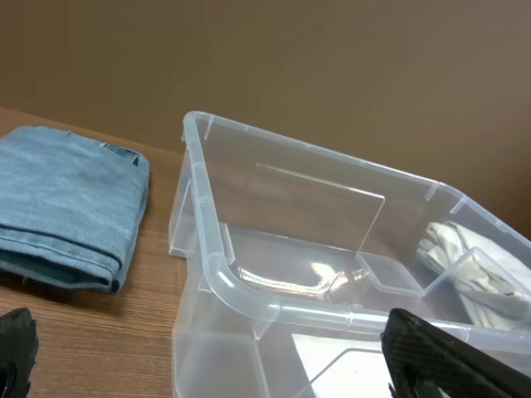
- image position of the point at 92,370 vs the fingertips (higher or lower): lower
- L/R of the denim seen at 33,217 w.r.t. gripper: left
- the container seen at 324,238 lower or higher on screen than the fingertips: higher
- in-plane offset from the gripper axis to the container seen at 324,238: 0.15 m to the right, 0.20 m down
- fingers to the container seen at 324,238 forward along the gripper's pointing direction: 0.36 m
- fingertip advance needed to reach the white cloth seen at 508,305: 0.22 m
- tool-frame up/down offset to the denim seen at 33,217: 0.07 m down
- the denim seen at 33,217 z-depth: 0.30 m
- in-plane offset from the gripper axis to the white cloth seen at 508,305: 0.31 m to the right, 0.19 m down
